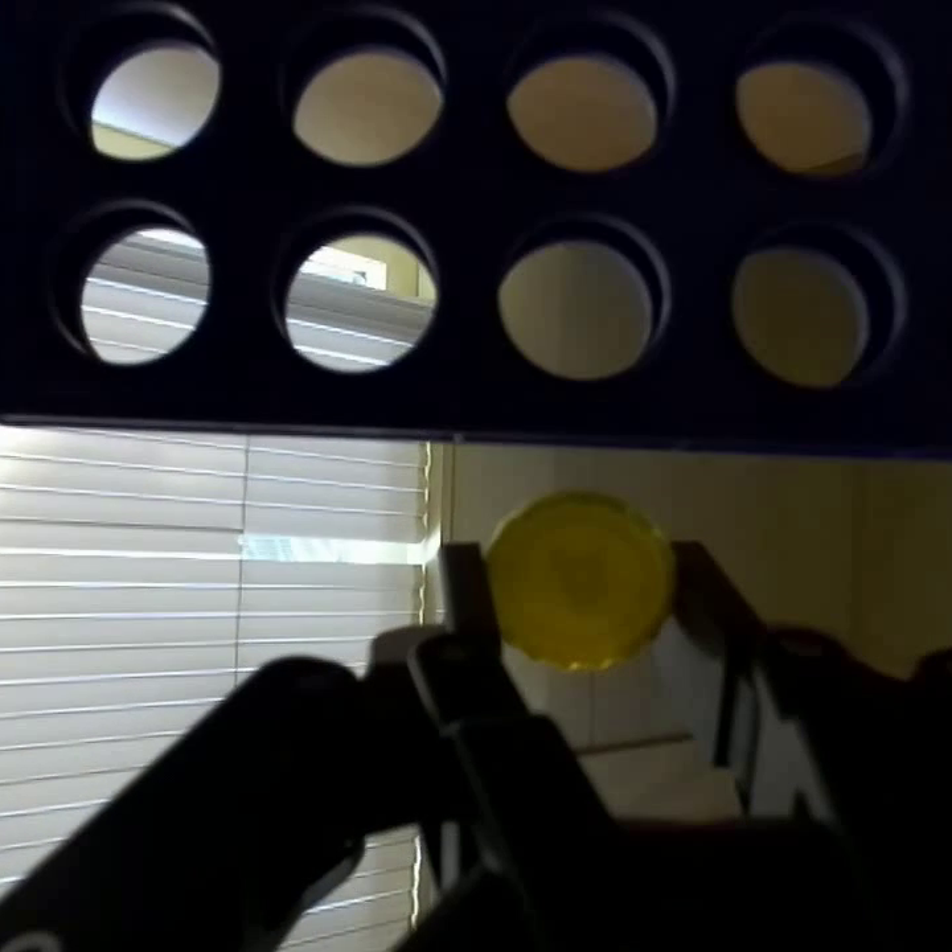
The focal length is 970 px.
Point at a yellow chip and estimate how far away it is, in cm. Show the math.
Position in the image: (575, 557)
Edges: (580, 492), (580, 668)
Size in the image = 668 - 492 = 176 px
True size ≈ 2.8 cm
Depth = focal length × true size / size in the image = 970 × 2.8 / 176 = 15.4 cm
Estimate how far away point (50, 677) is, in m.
0.63
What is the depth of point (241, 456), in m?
0.71
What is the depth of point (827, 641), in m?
0.13
